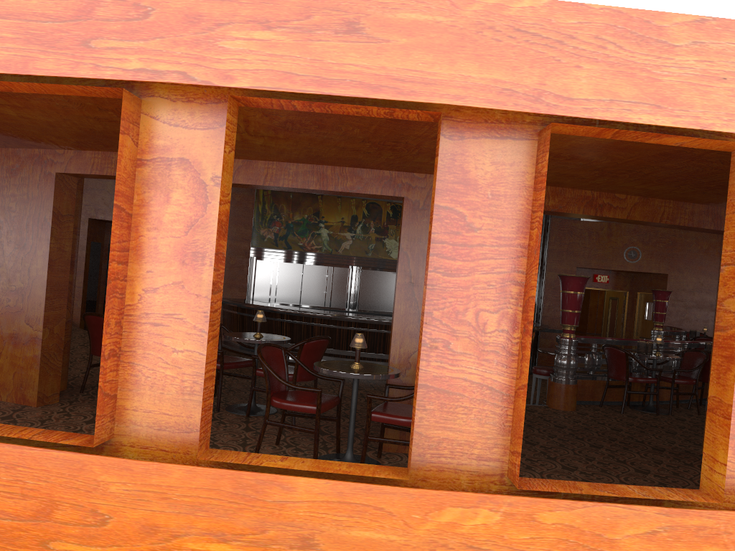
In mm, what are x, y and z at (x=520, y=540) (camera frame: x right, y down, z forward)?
(588, 983, 2442)

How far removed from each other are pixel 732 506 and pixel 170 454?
7.88ft

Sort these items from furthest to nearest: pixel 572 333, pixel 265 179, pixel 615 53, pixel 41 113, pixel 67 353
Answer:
pixel 572 333
pixel 67 353
pixel 265 179
pixel 41 113
pixel 615 53

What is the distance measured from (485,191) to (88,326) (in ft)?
15.9

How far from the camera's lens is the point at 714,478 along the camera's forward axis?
103 inches

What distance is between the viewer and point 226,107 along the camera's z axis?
265cm

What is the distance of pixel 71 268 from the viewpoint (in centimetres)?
625

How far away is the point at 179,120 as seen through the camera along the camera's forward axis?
267 centimetres

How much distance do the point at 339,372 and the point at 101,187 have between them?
10.0 meters

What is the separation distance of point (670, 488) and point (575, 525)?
0.53 m

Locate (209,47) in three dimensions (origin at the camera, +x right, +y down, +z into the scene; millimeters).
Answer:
(-607, -907, 2439)

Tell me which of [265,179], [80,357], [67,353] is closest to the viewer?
[265,179]

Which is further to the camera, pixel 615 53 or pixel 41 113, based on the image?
pixel 41 113

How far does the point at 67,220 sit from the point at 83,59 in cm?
359

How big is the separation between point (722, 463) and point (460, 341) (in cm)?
116

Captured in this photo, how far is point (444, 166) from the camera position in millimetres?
2628

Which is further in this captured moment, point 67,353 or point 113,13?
point 67,353

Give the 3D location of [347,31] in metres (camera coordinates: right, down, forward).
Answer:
(-0.08, -0.96, 2.42)

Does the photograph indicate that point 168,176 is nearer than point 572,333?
Yes

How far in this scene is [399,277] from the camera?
510 cm

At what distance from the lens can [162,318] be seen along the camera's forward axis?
2.68m

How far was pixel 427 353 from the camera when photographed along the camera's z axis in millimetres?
2639

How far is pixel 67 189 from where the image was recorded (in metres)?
5.67
